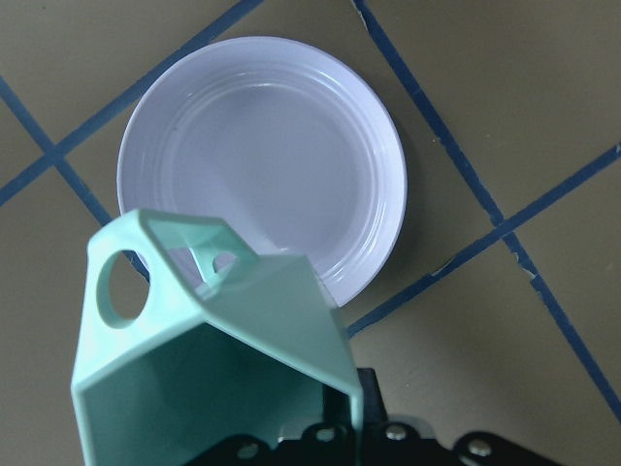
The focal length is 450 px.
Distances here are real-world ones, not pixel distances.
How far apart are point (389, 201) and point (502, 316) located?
13.4 centimetres

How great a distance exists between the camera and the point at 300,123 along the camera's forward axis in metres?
0.325

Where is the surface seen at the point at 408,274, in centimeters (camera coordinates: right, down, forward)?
(7.3, 3.0, 34.8)

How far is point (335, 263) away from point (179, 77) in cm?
17.0

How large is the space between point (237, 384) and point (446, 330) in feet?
0.680

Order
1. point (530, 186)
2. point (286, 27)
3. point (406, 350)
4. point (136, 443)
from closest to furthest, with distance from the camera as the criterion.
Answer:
point (136, 443) → point (286, 27) → point (530, 186) → point (406, 350)

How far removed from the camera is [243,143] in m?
0.327

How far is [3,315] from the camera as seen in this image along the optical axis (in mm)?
352

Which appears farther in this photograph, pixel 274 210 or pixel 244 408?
pixel 274 210

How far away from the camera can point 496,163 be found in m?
0.334

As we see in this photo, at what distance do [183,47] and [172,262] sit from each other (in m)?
0.228

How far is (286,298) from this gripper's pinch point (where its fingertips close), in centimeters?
4.2

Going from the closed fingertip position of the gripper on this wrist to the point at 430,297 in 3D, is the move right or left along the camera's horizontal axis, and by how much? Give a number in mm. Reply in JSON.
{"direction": "right", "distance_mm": 79}

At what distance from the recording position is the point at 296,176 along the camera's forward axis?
1.088 feet

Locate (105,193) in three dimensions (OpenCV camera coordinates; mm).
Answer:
(-155, -31, 336)

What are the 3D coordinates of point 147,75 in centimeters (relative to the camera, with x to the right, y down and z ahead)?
(-11.8, -11.4, 32.1)

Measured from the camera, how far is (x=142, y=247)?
15.3 centimetres

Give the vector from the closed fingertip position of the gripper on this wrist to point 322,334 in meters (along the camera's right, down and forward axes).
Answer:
(-0.009, -0.022, 0.002)

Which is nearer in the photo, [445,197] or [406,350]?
[445,197]

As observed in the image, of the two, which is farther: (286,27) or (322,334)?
(286,27)

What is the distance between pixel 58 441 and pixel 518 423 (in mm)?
381

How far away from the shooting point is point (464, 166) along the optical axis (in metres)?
0.334

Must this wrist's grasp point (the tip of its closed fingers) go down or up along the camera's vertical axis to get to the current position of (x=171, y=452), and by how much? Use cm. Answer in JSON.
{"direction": "down", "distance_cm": 2.0}

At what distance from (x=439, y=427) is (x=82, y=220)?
0.327 meters

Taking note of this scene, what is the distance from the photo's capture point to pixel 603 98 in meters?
0.326

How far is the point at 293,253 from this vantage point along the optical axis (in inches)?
13.39

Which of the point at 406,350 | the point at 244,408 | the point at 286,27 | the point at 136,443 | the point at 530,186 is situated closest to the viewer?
the point at 136,443
